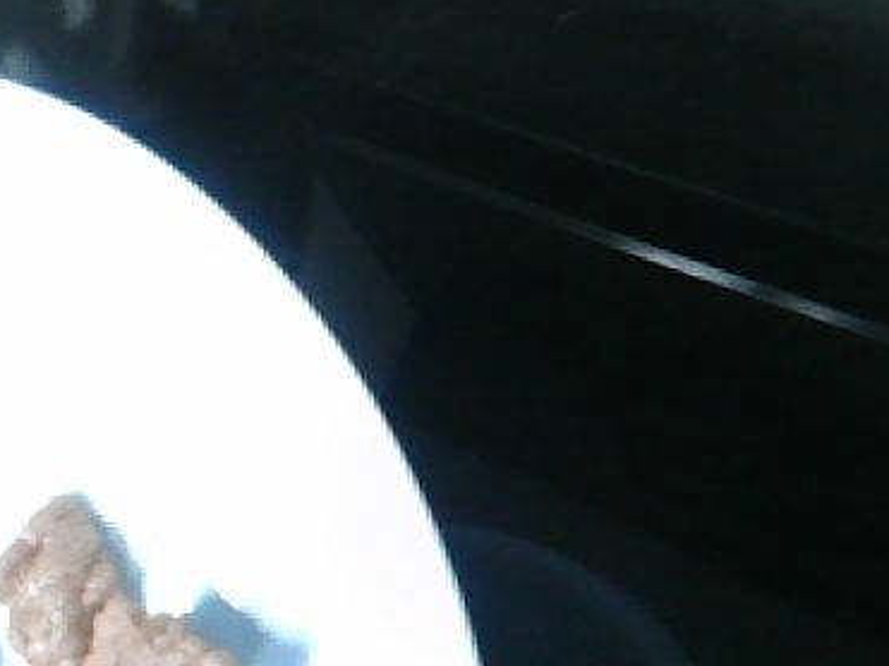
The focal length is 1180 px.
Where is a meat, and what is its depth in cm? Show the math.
Position in the image: (53, 578)
Edges: (23, 654), (88, 507)
Apparent span = √((88 - 23)² + (654 - 507)²) = 161 px
True span ≈ 1.9 cm
Depth = focal length · true span / apparent span = 1180 · 1.9 / 161 = 13.9 cm
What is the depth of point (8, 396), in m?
0.147
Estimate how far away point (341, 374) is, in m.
0.108
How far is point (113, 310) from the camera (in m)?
0.132
